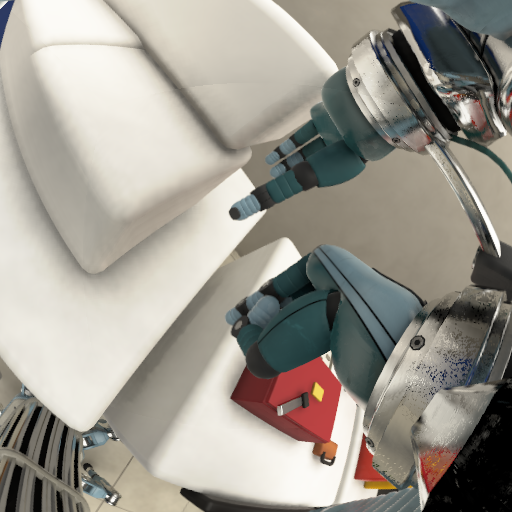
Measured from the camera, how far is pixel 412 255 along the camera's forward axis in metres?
1.205

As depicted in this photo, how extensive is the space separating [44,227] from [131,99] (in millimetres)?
167

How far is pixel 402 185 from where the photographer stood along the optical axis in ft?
3.353

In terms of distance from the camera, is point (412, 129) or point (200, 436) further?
point (200, 436)

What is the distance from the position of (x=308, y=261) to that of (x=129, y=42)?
11.84 inches

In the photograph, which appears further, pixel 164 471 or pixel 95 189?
pixel 164 471

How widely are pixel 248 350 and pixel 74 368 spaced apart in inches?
7.82

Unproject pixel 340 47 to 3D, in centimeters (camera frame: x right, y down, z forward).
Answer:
(44.3, -109.4, 72.6)

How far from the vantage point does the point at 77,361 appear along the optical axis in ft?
0.501

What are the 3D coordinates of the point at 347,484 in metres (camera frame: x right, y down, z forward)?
(0.304, 0.758, 0.401)

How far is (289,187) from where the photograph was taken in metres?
0.126

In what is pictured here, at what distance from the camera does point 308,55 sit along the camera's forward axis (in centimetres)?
12.4

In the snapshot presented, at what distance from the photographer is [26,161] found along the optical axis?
13.3cm

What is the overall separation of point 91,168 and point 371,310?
159 millimetres

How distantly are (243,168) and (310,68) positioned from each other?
1280 millimetres

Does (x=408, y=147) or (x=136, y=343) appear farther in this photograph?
(x=136, y=343)

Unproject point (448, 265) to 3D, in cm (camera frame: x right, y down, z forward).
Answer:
(132.9, 6.6, 111.6)

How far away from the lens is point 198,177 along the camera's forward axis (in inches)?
6.88

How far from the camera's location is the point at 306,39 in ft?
0.384

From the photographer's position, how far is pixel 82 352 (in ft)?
0.528

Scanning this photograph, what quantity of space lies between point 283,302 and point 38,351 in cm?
23.6

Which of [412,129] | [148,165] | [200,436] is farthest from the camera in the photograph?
[200,436]

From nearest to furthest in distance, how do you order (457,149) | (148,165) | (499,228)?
(148,165), (457,149), (499,228)
